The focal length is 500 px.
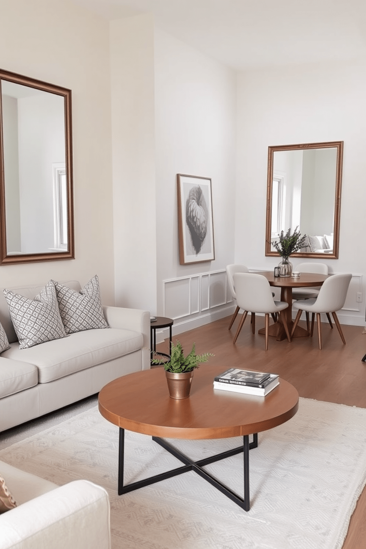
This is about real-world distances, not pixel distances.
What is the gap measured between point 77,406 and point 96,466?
96cm

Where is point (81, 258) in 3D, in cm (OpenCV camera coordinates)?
(-99, -16, 490)

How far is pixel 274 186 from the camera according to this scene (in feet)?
22.4

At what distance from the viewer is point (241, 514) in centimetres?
222

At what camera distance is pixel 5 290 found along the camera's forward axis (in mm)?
3645

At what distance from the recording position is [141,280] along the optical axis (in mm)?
5273

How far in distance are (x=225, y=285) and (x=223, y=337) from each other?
137 cm

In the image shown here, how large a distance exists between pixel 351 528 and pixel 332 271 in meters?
4.74

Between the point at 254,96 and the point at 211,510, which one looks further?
the point at 254,96

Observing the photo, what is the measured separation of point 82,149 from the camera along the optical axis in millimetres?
4816

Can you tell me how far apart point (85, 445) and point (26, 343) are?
3.07 ft

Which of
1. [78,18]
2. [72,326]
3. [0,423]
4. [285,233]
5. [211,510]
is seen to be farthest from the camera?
[285,233]

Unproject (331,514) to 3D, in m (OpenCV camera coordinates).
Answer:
(0.66, 1.07, 2.23)

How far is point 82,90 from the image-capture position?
188 inches

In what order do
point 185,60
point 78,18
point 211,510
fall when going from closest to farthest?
point 211,510
point 78,18
point 185,60

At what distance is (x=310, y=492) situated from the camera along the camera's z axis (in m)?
2.41

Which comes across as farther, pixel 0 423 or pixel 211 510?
pixel 0 423

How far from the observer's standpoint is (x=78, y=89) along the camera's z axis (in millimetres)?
4730

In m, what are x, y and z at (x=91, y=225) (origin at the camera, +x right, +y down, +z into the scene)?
(-0.92, -0.49, 5.02)

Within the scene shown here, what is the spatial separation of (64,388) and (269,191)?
14.7ft

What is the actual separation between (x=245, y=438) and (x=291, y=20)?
173 inches

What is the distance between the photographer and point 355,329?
244 inches

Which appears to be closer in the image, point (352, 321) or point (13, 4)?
point (13, 4)
